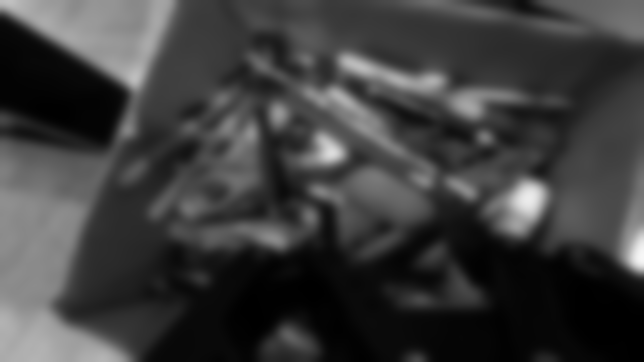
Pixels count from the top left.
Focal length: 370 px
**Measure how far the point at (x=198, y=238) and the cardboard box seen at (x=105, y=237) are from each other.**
Roughly 51 mm.

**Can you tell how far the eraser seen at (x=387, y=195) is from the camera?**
Roughly 195 mm.

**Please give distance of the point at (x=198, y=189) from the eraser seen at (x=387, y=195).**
Roughly 121 mm.

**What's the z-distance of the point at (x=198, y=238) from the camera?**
Roughly 235 mm.

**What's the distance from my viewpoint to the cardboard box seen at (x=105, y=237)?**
Roughly 207 mm.

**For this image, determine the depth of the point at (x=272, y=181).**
Roughly 213 mm.

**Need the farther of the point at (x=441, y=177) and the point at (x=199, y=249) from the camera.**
The point at (x=199, y=249).

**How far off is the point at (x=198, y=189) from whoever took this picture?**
Roughly 236 mm.

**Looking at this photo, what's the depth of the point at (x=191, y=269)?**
Roughly 250 mm.

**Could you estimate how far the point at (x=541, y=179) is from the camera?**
Roughly 221 mm.

